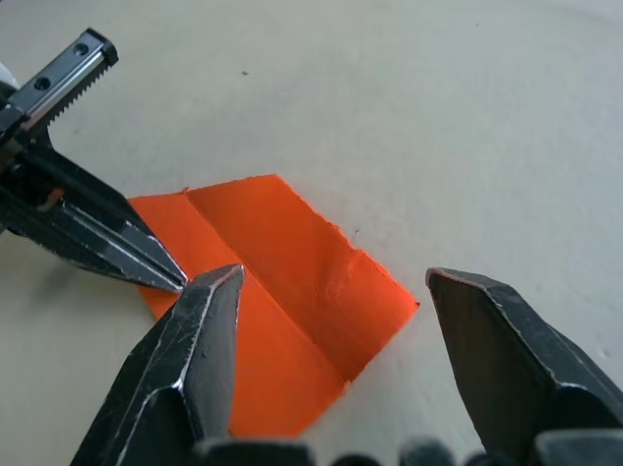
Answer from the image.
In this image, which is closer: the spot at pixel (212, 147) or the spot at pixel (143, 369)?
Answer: That would be the spot at pixel (143, 369).
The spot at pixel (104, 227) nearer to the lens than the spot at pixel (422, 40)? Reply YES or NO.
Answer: YES
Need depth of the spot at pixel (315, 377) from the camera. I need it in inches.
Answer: The spot at pixel (315, 377) sits about 4.8 in away.
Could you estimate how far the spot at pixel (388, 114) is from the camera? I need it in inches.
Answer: The camera is 6.3 in from the spot at pixel (388, 114).
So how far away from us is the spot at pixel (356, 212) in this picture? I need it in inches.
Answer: It's 5.6 in away.
